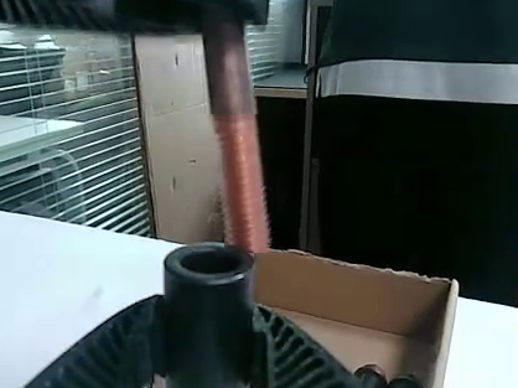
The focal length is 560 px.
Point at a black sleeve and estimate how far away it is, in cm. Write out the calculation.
Pixel: (211, 363)
Edge pixels: (162, 336), (255, 336)
Apparent size = 255 - 162 = 93 px
Real size: about 2.2 cm
Depth = focal length * real size / apparent size = 560 * 2.2 / 93 = 13.2 cm
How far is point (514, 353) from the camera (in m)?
0.385
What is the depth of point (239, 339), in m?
0.133
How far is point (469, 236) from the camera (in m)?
0.852
